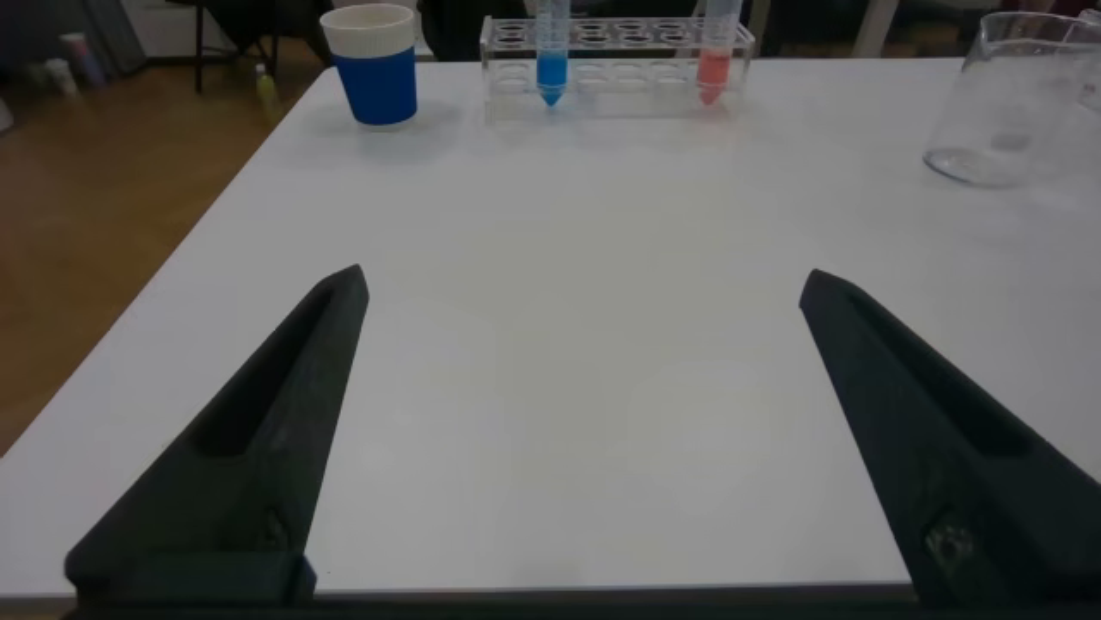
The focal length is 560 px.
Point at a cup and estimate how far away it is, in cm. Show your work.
Position in the image: (375, 68)
Opposite edges: (338, 69), (413, 63)
Apparent span = √((413 - 338)² + (69 - 63)²) = 75 px
True span ≈ 6.3 cm
Depth = focal length × true span / apparent span = 560 × 6.3 / 75 = 47.0 cm
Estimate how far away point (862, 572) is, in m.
0.210
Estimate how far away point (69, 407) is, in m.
0.276
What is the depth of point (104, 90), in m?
2.463
